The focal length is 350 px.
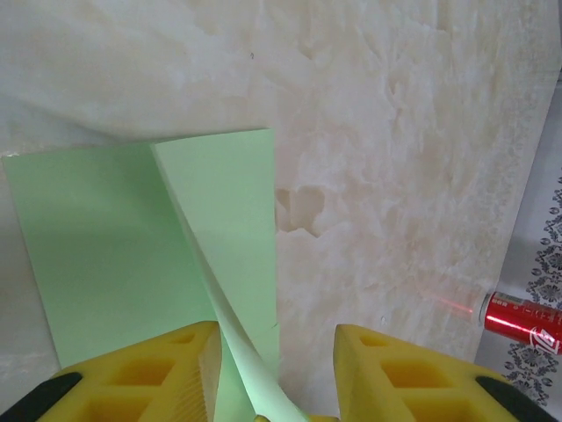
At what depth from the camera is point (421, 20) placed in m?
0.23

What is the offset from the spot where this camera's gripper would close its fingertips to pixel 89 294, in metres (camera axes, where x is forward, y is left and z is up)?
(0.021, 0.063, 0.007)

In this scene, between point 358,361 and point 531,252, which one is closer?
point 358,361

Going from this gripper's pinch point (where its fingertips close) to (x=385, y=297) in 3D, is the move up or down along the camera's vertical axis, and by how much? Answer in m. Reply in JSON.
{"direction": "down", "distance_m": 0.034}

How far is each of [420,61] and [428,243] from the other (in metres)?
0.17

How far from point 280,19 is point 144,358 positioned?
0.14 metres

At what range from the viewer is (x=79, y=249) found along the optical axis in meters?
0.11

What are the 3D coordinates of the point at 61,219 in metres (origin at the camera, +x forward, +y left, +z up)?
(0.105, 0.065, -0.002)

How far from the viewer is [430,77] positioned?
26.0cm

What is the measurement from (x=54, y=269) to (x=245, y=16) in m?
0.12

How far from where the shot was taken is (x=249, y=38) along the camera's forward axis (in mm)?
140

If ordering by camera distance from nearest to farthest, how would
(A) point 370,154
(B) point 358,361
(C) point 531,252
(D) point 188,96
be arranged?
(B) point 358,361
(D) point 188,96
(A) point 370,154
(C) point 531,252

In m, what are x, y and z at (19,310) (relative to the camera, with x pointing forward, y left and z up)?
(0.102, 0.076, -0.029)

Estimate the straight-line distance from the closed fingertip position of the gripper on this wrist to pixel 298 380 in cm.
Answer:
14.3

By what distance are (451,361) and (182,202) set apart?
0.10m

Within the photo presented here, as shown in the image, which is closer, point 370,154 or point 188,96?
point 188,96

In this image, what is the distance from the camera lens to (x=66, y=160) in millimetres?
103

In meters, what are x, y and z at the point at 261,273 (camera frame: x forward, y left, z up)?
(0.173, 0.007, -0.030)

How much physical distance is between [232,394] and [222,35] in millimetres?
166

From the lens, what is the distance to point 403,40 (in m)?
0.22

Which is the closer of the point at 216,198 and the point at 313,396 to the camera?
the point at 216,198

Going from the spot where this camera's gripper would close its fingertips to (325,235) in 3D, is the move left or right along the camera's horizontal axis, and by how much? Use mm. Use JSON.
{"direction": "right", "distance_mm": 29}

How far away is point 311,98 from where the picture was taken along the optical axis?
0.17 meters

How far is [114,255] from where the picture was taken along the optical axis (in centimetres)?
11.9

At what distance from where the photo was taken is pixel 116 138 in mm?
111

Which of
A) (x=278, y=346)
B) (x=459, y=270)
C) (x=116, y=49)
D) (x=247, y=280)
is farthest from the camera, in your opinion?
(x=459, y=270)

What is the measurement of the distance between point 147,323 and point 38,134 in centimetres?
7.6
